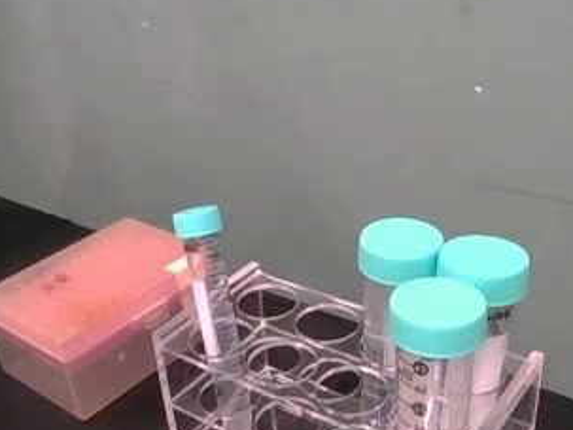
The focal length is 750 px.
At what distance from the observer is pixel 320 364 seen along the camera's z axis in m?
0.362

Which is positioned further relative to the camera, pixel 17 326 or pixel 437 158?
pixel 437 158

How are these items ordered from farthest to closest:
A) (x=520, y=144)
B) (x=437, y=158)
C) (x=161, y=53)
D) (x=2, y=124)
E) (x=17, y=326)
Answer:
(x=2, y=124) > (x=161, y=53) > (x=437, y=158) > (x=520, y=144) > (x=17, y=326)

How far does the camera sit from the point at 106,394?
393 millimetres

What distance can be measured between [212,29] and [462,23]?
0.280 metres

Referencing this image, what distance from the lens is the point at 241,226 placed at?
89.6 centimetres

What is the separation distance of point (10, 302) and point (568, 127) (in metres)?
0.448

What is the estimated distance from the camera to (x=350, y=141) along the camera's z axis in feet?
2.449

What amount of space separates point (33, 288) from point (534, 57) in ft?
1.389

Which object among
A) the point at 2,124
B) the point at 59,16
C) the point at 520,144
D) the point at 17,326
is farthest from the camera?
the point at 2,124

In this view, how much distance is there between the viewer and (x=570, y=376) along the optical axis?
705 millimetres

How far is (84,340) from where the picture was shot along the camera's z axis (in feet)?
1.229

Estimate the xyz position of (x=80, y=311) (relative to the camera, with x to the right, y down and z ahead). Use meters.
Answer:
(-0.110, 0.051, 0.390)

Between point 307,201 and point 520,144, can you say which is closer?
point 520,144

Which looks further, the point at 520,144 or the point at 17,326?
the point at 520,144

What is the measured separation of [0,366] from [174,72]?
0.491 metres

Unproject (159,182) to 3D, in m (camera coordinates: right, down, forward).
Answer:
(-0.163, -0.041, 0.953)

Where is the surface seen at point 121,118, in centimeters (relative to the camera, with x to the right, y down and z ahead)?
(-20.9, -12.1, 94.5)

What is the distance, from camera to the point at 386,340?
274mm

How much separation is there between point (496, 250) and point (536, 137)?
0.381 meters

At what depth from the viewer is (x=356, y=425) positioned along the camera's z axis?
0.290 m

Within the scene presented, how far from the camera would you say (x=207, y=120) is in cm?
85.5

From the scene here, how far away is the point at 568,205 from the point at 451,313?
432 millimetres
